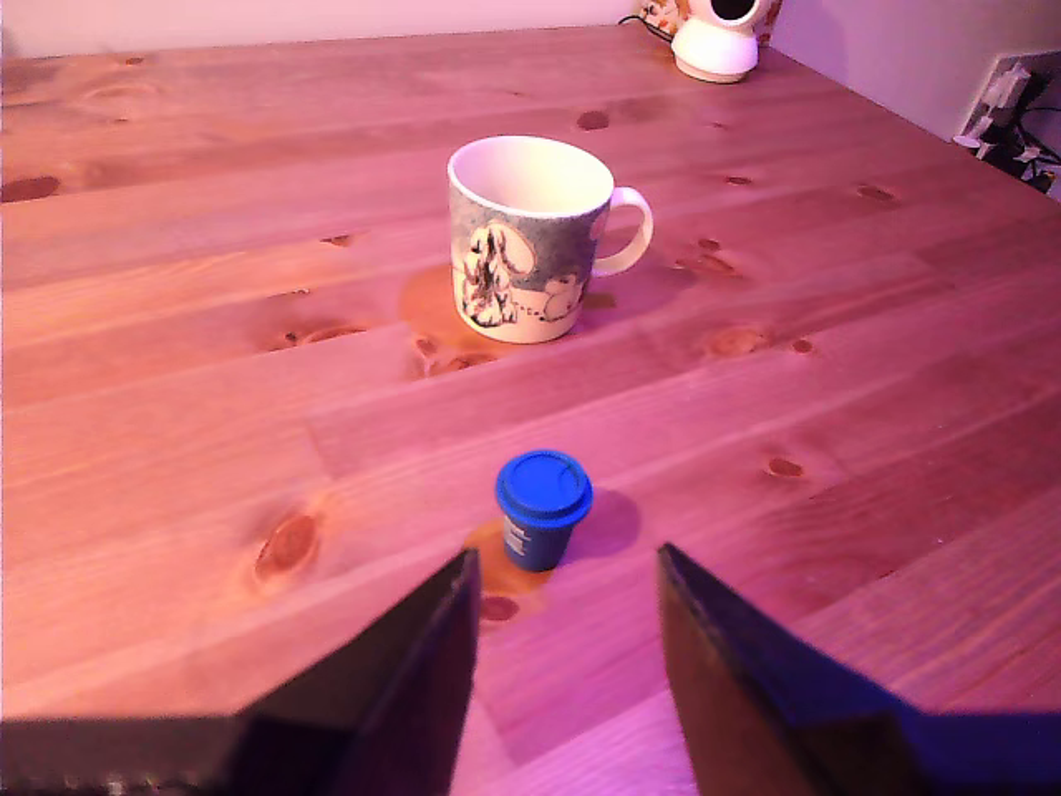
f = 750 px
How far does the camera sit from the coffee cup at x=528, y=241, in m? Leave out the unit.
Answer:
0.354
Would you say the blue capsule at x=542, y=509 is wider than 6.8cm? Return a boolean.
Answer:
False
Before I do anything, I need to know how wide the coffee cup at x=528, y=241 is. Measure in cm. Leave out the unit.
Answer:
11.0
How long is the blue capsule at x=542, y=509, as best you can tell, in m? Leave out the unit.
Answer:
0.049
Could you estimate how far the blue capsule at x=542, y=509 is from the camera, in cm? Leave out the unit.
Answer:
26.8
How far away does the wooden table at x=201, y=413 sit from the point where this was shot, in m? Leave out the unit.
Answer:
0.341
